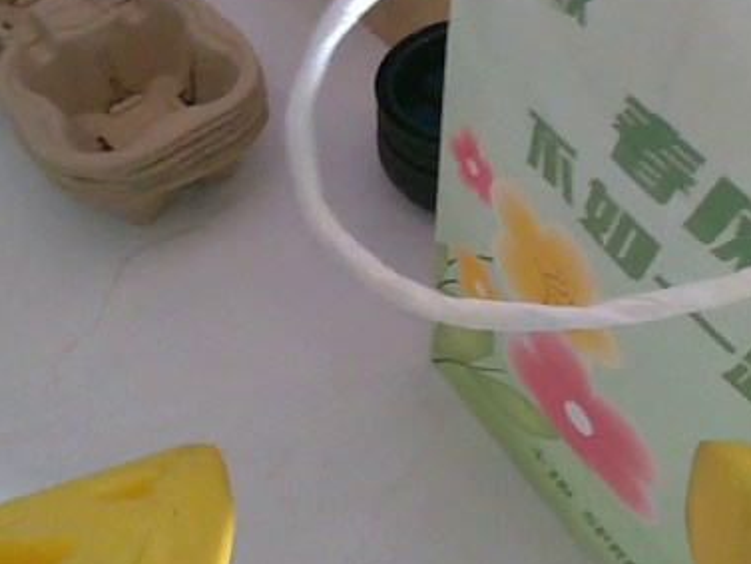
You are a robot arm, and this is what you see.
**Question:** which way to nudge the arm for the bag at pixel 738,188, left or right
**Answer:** Right

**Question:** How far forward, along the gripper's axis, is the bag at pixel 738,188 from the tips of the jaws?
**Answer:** 4.9 centimetres

